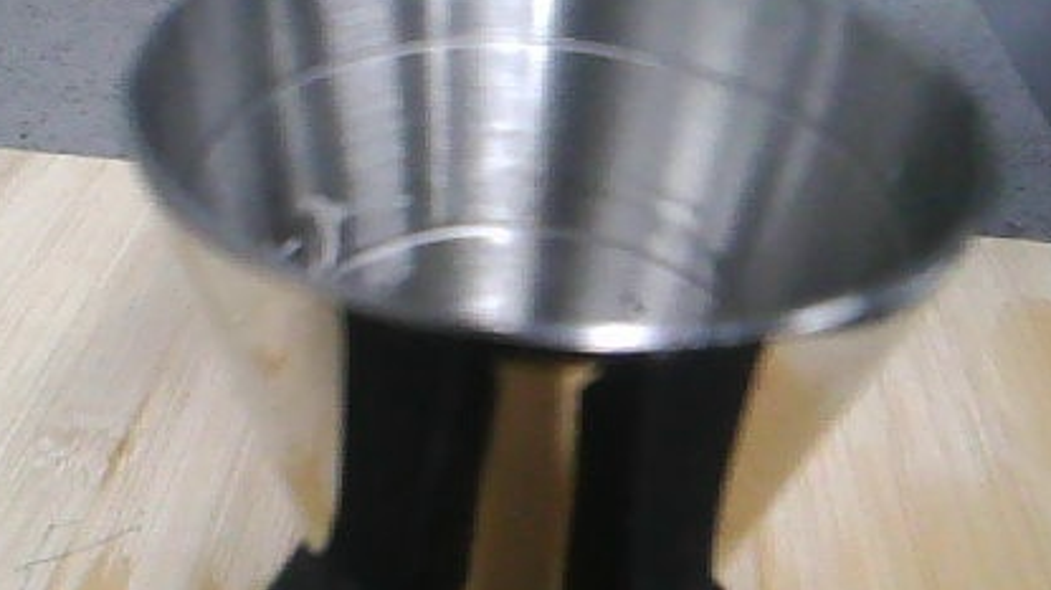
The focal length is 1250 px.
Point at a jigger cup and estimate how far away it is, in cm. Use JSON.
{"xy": [535, 173], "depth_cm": 9.2}
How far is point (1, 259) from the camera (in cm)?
27.6
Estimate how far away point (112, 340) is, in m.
0.26
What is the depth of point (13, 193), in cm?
29.9
